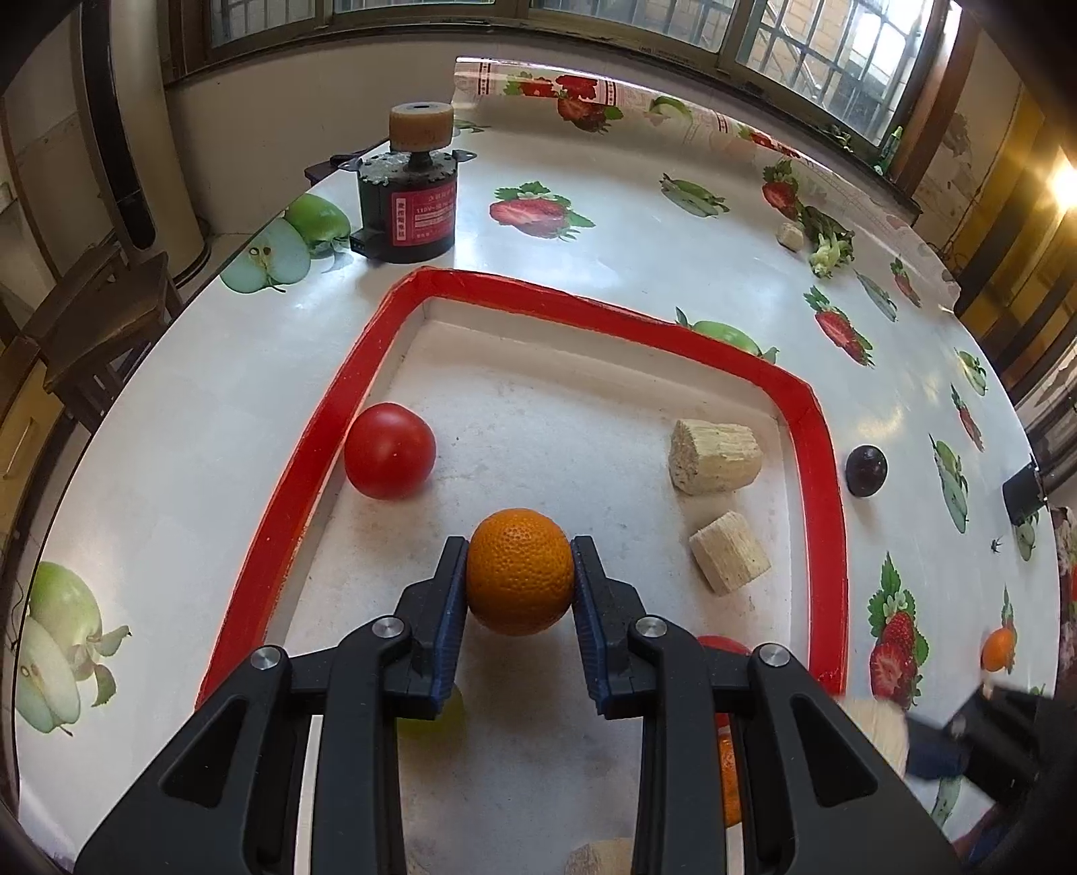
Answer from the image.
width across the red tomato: 3.1 cm
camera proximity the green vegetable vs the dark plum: the dark plum
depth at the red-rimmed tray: 17.4 cm
